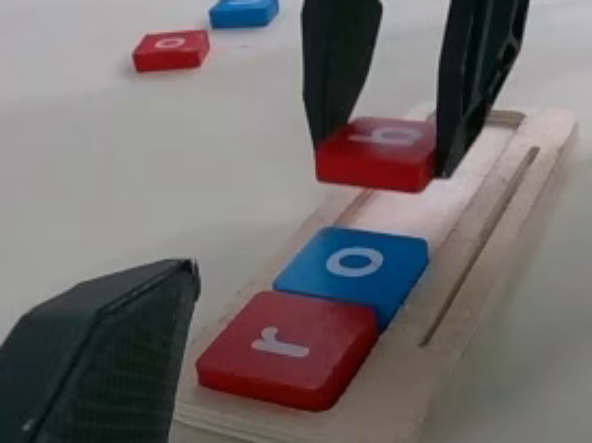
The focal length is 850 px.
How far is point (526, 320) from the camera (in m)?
0.219
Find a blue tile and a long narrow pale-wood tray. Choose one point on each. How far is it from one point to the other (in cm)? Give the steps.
Blue tile: pixel (245, 7), depth ≈ 45.7 cm
Long narrow pale-wood tray: pixel (469, 260), depth ≈ 24.0 cm
Offset in the image plane ≈ 17.0 cm
Depth offset = 45.7 − 24.0 = 21.7 cm
Distance = √(offset in the image plane² + depth offset²) = √(17.0² + 21.7²) = 27.6 cm
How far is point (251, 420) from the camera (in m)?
0.189
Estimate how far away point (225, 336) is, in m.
0.208
